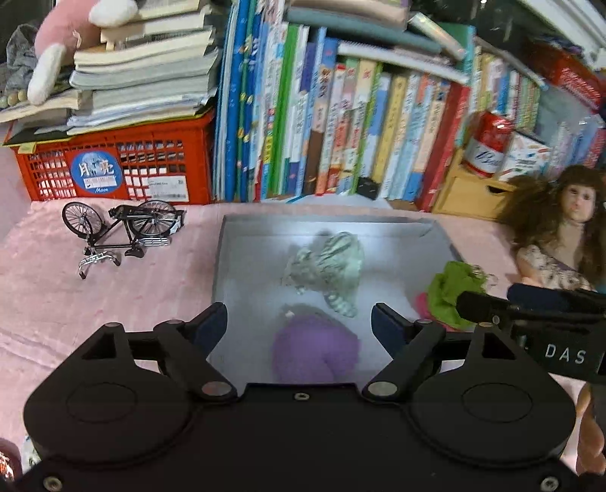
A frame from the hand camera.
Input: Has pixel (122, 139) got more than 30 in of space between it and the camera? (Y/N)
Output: N
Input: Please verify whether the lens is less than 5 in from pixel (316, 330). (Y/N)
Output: N
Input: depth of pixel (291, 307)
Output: 11.2 in
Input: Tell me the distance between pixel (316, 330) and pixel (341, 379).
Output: 1.9 in
